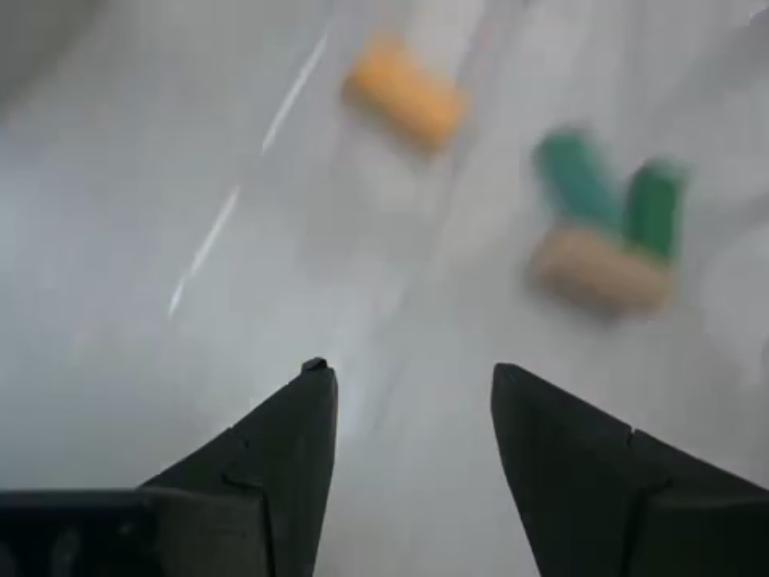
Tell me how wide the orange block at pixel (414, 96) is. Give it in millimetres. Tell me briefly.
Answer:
Somewhere near 32 millimetres.
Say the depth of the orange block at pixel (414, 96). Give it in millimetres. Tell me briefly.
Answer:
Approximately 285 millimetres.
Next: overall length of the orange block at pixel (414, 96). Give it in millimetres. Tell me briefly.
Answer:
Around 65 millimetres long.
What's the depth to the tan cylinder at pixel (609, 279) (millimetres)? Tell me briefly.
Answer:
282 millimetres or so.
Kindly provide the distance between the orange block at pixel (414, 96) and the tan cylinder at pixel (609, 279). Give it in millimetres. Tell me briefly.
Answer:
Somewhere around 146 millimetres.
